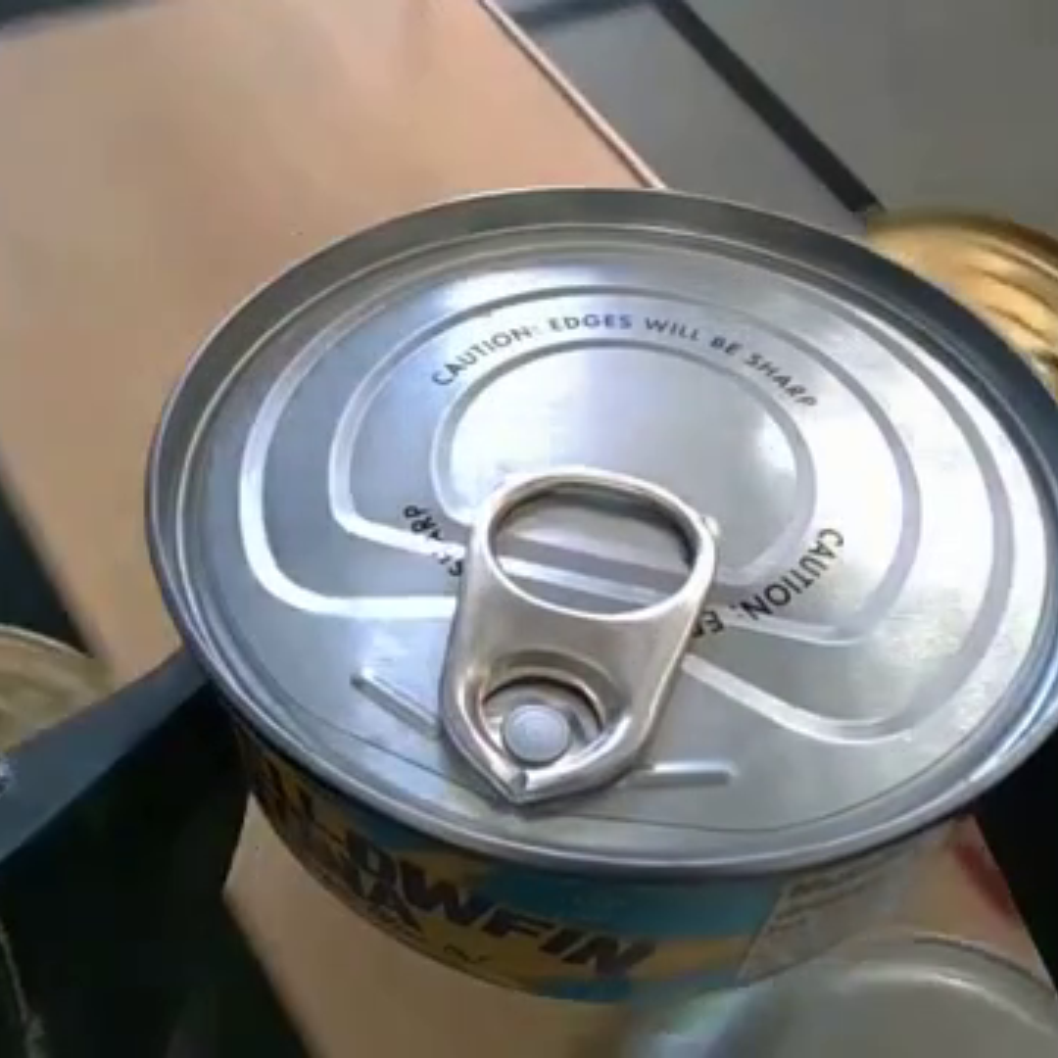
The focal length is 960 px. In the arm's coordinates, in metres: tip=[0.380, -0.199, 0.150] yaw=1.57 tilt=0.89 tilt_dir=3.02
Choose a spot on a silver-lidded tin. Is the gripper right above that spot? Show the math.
Silver-lidded tin: pixel (633, 603)
Going straight down, the gripper lands at: (627, 693)
Offset right in the picture ≈ -0.007 m
Offset up in the picture ≈ -0.003 m
Picture right, in the arm's axes = (cos(yaw), sin(yaw)) = (cos(1.57), sin(1.57)) = (0.001, 1.000)
Picture up, in the arm's axes = (-sin(yaw), cos(yaw)) = (-1.000, 0.001)
Move = offset right × picture right + offset up × picture up = -0.007 × (0.001, 1.000) + (-0.003) × (-1.000, 0.001) = (0.003, -0.007) m
New position = tip + move = (0.380, -0.199) + (0.003, -0.007) = (0.383, -0.206) m
Distance to move = √(0.003² + (-0.007)²) = 0.008 m
Lined up (within 0.02 m)? 0.008 < 0.02, so yes
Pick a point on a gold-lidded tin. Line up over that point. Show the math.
Gold-lidded tin: pixel (1053, 324)
Going straight down, the gripper lands at: (627, 693)
Offset right in the picture ≈ 0.114 m
Offset up in the picture ≈ 0.110 m
Picture right, in the arm's axes = (cos(yaw), sin(yaw)) = (cos(1.57), sin(1.57)) = (0.001, 1.000)
Picture up, in the arm's axes = (-sin(yaw), cos(yaw)) = (-1.000, 0.001)
Move = offset right × picture right + offset up × picture up = 0.114 × (0.001, 1.000) + 0.110 × (-1.000, 0.001) = (-0.110, 0.114) m
New position = tip + move = (0.380, -0.199) + (-0.110, 0.114) = (0.270, -0.085) m
Distance to move = √((-0.110)² + 0.114²) = 0.158 m
Lined up to begin with (within 0.02 m)? 0.158 ≥ 0.02, so no
